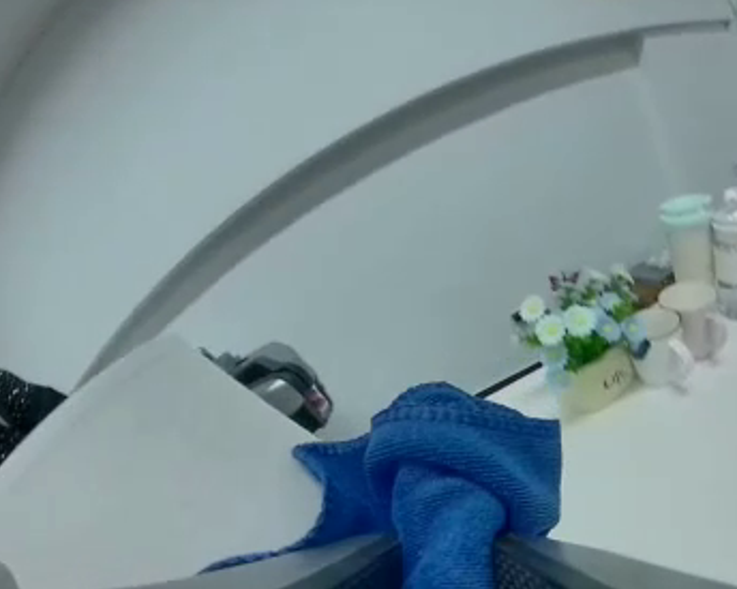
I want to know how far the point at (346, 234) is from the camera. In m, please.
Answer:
Around 1.562 m.
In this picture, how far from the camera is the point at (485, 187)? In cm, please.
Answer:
About 143.4 cm from the camera.
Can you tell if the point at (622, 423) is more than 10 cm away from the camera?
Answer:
Yes
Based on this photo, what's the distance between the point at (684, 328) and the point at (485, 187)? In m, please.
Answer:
It's about 1.241 m.
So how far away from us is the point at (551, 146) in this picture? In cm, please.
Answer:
That's 134.9 cm.
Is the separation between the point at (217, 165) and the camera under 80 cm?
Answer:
No
